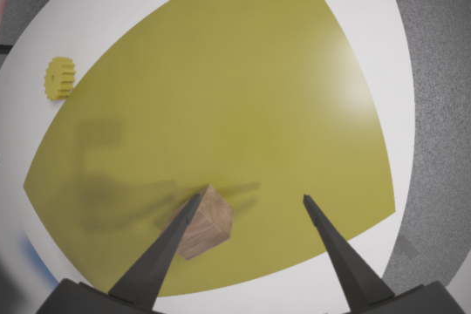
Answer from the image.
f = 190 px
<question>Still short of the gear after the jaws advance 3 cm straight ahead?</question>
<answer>no</answer>
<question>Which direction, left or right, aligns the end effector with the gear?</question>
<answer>left</answer>
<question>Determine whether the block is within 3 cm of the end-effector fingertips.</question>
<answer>no</answer>
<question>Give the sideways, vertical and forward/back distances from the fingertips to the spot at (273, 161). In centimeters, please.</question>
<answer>2 cm right, then 2 cm up, then 4 cm forward</answer>
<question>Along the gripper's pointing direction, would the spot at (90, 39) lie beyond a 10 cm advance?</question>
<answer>no</answer>
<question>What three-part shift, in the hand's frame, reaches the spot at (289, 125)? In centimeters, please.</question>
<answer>3 cm right, then 5 cm up, then 4 cm forward</answer>
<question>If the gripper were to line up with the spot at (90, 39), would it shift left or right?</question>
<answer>left</answer>
